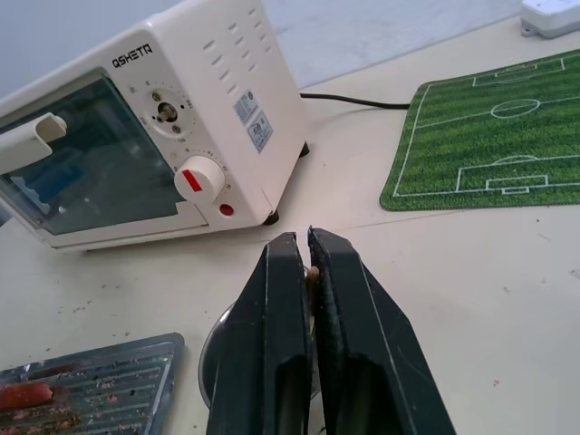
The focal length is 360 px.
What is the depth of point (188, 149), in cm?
30.3
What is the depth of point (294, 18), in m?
0.593
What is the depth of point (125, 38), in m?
0.256
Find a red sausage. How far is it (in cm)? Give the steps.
Location: (16, 396)
Opposite edges: (24, 384), (27, 406)
Size in the image = sqrt((27 - 24)**2 + (406 - 384)**2) = 22 px
Real size ~ 1.9 cm
Distance from the camera = focal length * real size / size in the image = 360 * 1.9 / 22 = 31.1 cm
